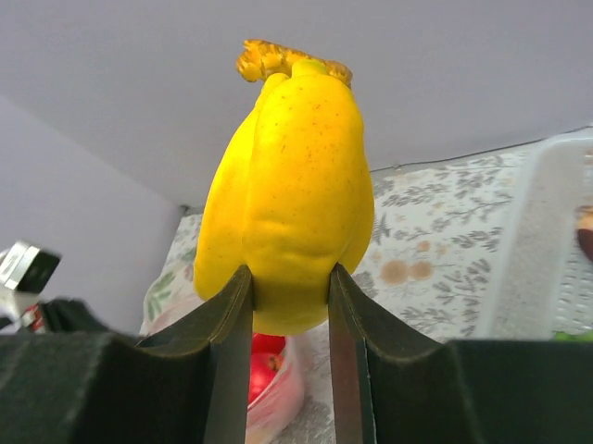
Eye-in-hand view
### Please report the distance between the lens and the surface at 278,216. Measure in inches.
Approximately 4.6 inches.

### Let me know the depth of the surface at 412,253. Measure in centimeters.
It's roughly 53.7 centimeters from the lens.

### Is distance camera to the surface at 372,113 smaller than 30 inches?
yes

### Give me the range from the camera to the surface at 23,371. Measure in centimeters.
Roughly 3.2 centimeters.

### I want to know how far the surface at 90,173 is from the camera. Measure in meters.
Around 0.829 meters.

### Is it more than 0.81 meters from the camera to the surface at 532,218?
no

